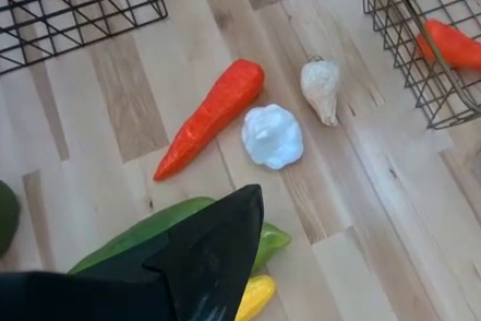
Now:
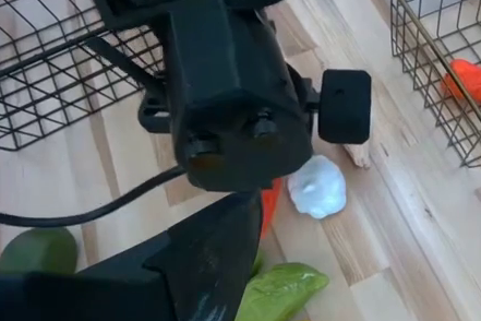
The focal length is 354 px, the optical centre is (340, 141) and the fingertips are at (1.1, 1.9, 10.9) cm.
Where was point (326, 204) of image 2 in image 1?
[283, 153]
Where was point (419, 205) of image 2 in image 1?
[384, 166]
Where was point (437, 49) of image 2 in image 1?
[411, 8]
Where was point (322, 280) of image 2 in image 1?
[283, 238]
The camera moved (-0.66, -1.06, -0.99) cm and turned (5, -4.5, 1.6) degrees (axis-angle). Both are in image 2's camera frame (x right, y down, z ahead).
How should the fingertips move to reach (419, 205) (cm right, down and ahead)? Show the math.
Same point in image 1: (384, 166)
Lens distortion: small
Corrected for the turn = (384, 166) rotated by (-5, 4.5, -1.6) degrees = (414, 196)
Shift in y = 196 − 205 = -9 px, too small to triangulate
Depth ≈ 35.8 cm
Right of the camera = (x − centre x) × depth / focal length = (419 − 340) × 35.8 / 354 = 8.0 cm
Down from the camera = (y − centre y) × depth / focal length = (205 − 141) × 35.8 / 354 = 6.5 cm
From the fingertips = (right, down, depth) − fingertips = (8.0, 6.5, 35.8) − (1.1, 1.9, 10.9) = (6.9, 4.6, 24.9) cm
Would the fingertips close on that exact spot? no
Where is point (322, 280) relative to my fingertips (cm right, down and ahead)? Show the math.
Same point in image 1: (283, 238)
Lens distortion: small
Corrected for the turn = (283, 238) rotated by (-5, 4.5, -1.6) degrees = (313, 272)
Shift in x = 313 − 322 = -9 px, too small to triangulate
Depth ≈ 30.0 cm
Right of the camera = (x − centre x) × depth / focal length = (322 − 340) × 30.0 / 354 = -1.5 cm
Down from the camera = (y − centre y) × depth / focal length = (280 − 141) × 30.0 / 354 = 11.8 cm
From the fingertips = (right, down, depth) − fingertips = (-1.5, 11.8, 30.0) − (1.1, 1.9, 10.9) = (-2.6, 9.9, 19.1) cm
Would the fingertips close on that exact spot? no
